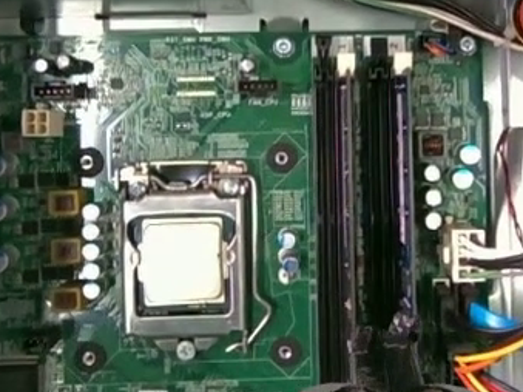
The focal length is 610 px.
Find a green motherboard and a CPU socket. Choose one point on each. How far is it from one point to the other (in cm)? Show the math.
Green motherboard: at (74, 329), depth: about 23.3 cm
CPU socket: at (187, 213), depth: about 23.2 cm
Gap across the image: about 6.3 cm
Depth gap = 23.3 - 23.2 = 0.1 cm
Total distance = sqrt(gap across the image^2 + depth gap^2) = sqrt(6.3^2 + 0.1^2) = 6.3 cm
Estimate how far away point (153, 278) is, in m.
0.230
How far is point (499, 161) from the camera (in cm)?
25.3
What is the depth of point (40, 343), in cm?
23.1
